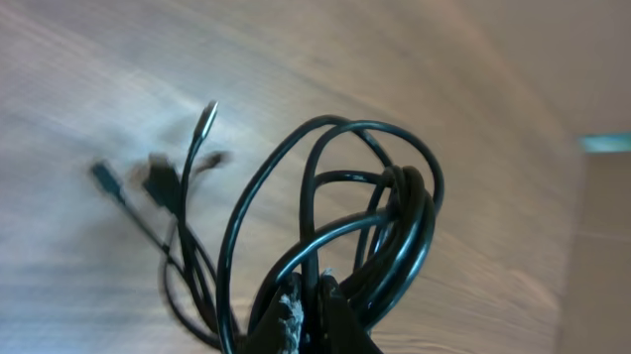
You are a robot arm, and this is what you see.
From the viewpoint of this photo, the spot at pixel column 127, row 203 is 28.2 cm away.
From where the picture was taken, the spot at pixel column 136, row 255 is about 28.6 cm away.
The segment joining the spot at pixel column 584, row 253 and the spot at pixel column 13, row 217 has a length of 99.1 cm.
The actual distance between the spot at pixel column 136, row 255 and the spot at pixel column 315, row 310 is close to 26.0 cm.
In camera coordinates, the spot at pixel column 190, row 44 has a depth of 31.2 cm.
